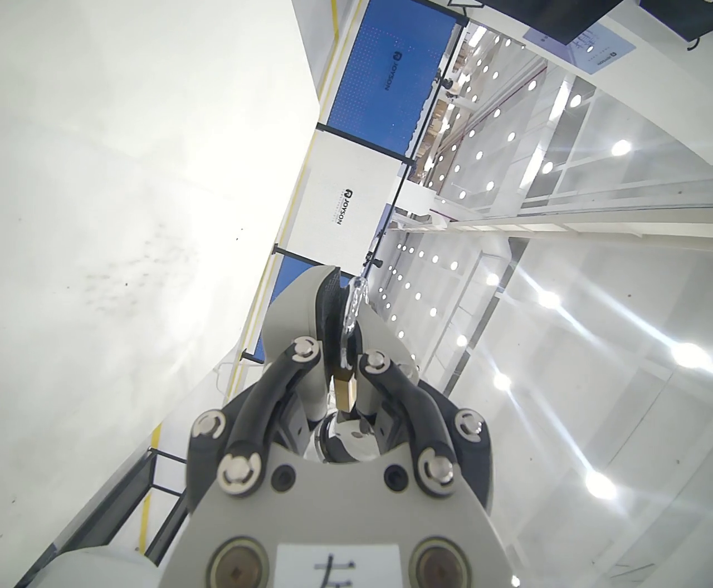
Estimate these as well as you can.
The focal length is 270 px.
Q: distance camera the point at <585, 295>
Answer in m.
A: 6.316 meters
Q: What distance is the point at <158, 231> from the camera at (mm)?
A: 227 millimeters
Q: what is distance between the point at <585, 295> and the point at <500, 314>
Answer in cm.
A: 212.9 centimeters
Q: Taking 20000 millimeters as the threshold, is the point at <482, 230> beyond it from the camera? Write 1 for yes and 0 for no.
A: 0
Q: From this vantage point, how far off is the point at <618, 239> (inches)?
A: 228.2 inches
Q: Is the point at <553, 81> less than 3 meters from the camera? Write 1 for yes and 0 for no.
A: 0
